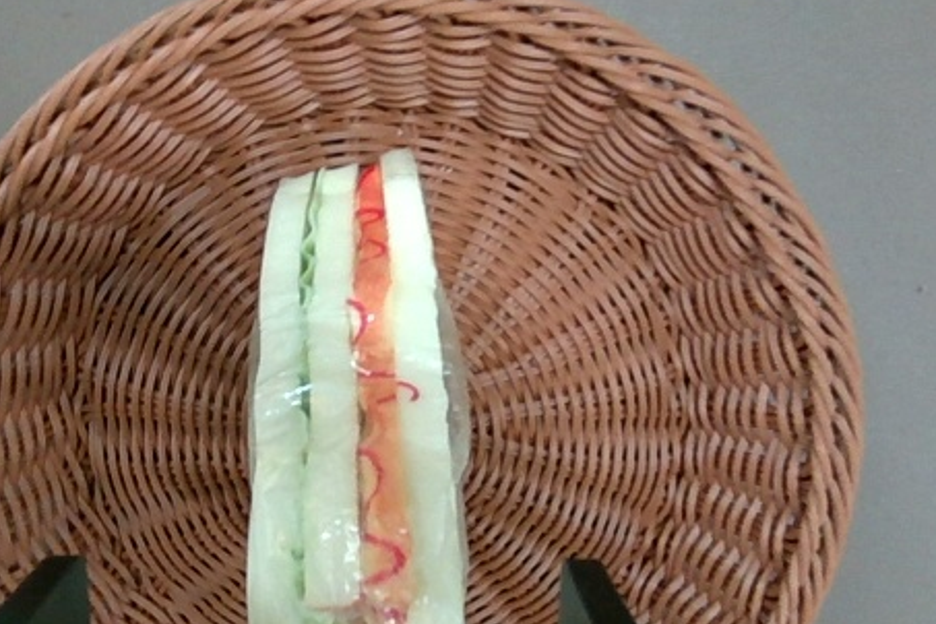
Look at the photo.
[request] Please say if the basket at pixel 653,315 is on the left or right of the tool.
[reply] Easy: right.
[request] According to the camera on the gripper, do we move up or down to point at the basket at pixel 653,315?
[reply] Up from the camera's view.
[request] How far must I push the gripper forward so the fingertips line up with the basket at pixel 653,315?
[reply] Approx. 4.8 inches.
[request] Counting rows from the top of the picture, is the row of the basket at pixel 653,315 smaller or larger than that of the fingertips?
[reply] The row number is smaller for the basket at pixel 653,315.
